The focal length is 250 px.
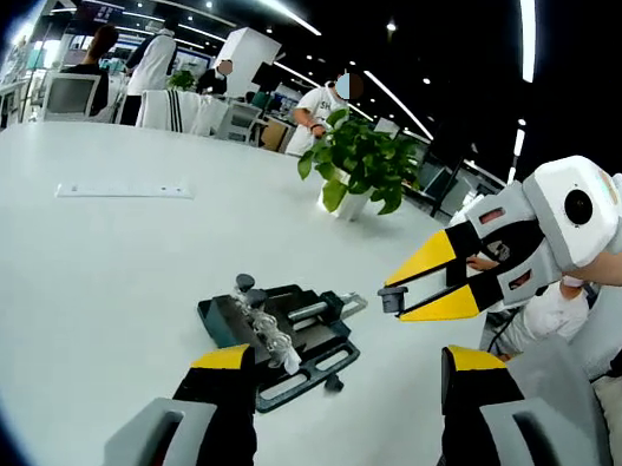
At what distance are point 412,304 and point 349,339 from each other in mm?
200

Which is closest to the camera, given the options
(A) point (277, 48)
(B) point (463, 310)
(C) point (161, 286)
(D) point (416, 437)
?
(B) point (463, 310)

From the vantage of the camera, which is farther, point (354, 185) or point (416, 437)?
point (354, 185)

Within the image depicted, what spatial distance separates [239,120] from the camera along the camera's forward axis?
7.900ft

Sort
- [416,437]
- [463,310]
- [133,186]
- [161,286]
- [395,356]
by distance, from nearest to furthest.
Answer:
[463,310], [416,437], [161,286], [395,356], [133,186]

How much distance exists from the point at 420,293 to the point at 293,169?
2.546 ft

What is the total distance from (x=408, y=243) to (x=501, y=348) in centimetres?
75.9

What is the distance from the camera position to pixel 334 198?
640mm

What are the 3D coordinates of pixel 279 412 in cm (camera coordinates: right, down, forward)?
(-3.3, 15.5, 17.5)

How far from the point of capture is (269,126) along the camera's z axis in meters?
3.789

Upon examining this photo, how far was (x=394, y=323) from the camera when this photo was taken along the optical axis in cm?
36.3

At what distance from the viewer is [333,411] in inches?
7.60

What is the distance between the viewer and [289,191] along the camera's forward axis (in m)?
0.753

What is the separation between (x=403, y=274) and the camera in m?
0.133

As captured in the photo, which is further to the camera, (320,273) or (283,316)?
(320,273)

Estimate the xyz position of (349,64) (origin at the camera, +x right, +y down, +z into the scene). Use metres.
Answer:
(0.644, -3.321, 4.029)

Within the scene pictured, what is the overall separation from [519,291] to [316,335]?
0.199 metres

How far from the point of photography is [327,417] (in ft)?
0.607

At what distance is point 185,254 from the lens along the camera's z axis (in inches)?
12.29

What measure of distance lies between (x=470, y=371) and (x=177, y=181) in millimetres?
584

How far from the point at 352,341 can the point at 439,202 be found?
162.4 centimetres

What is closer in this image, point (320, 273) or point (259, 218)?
point (320, 273)

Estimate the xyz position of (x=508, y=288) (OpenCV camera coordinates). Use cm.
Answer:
(12.2, 3.4, 11.7)
